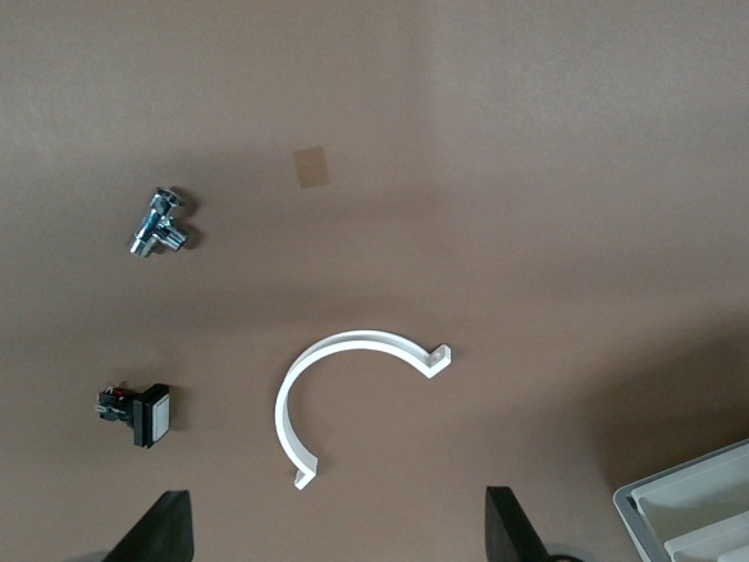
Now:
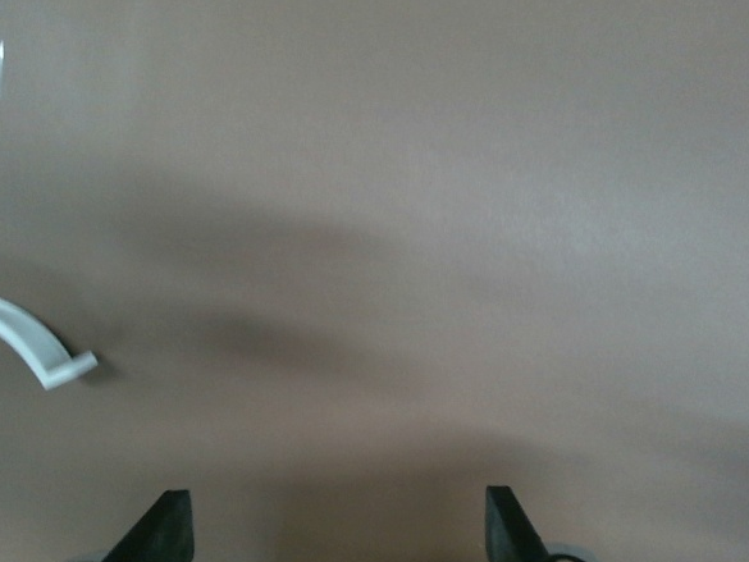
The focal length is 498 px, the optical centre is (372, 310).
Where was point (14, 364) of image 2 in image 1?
[388, 371]
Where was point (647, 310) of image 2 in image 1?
out of view
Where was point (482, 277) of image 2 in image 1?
[735, 179]
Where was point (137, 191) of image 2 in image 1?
[447, 215]
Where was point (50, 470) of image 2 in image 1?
[432, 434]
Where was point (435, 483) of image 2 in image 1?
[726, 349]
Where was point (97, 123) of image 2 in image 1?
[405, 176]
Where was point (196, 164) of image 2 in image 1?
[487, 178]
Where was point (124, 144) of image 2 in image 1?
[429, 184]
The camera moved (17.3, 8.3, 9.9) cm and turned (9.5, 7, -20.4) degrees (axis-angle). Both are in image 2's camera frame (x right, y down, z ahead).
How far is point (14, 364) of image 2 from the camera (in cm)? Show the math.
In image 1: (388, 371)
Lens distortion: small
With the camera's turn undone = (388, 371) rotated by (-9.5, -7, 20.4) degrees = (289, 447)
Parallax in x = 289 - 14 = 275 px
Pixels from centre = 289 - 372 = -83 px
Depth = (focal length * move right - pixels from centre * move ahead) / parallax = (498 * 17.3 - (-83) * 9.9) / 275 = (8615.4 - (-821.7)) / 275 = 9437.1 / 275 = 34.3 cm
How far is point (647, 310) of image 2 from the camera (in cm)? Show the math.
In image 1: out of view, so can't triangulate
Estimated depth ≈ 33.5 cm
